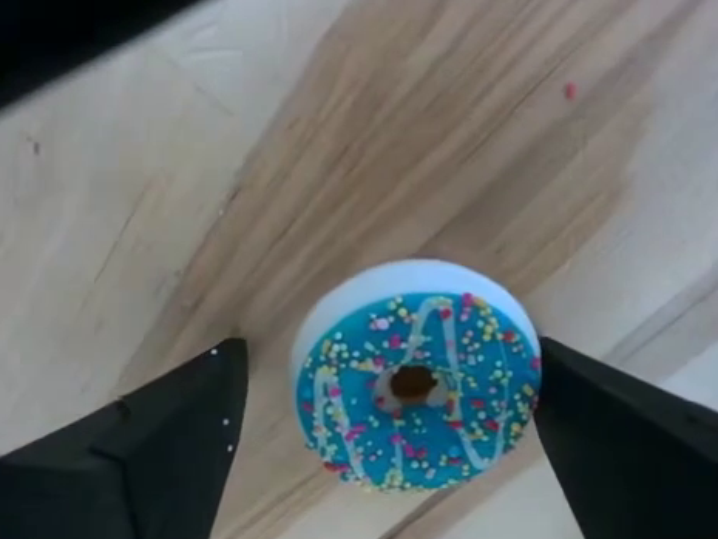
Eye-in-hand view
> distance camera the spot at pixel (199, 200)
95 mm.
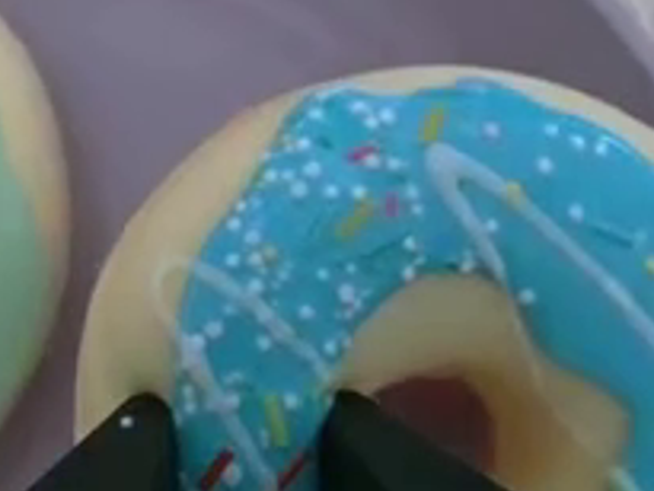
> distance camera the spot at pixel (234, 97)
143 mm.
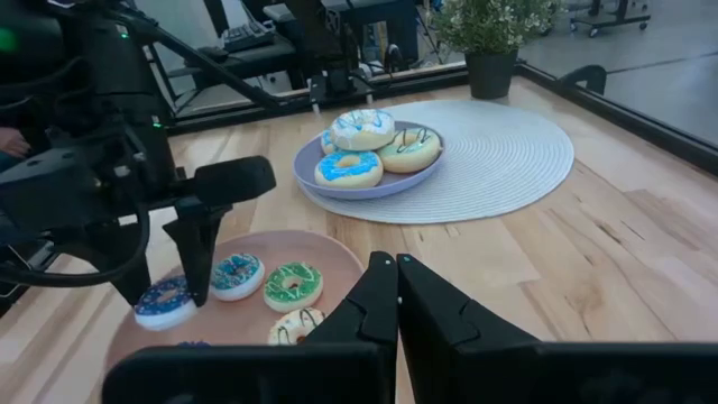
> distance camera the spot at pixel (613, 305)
261 mm.
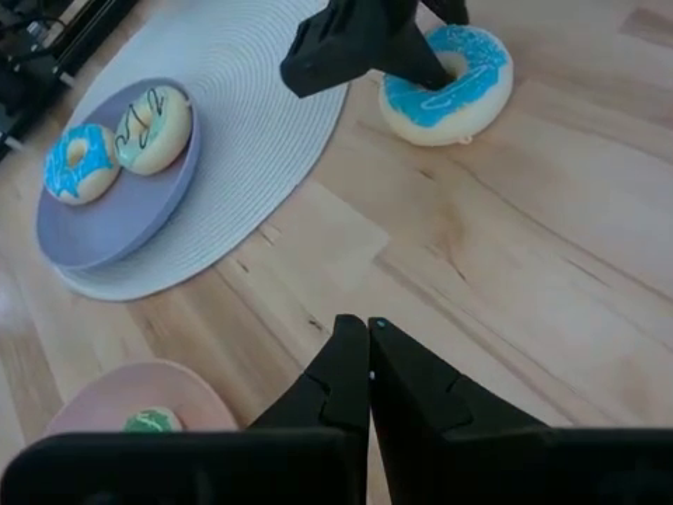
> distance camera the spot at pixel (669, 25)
263 mm.
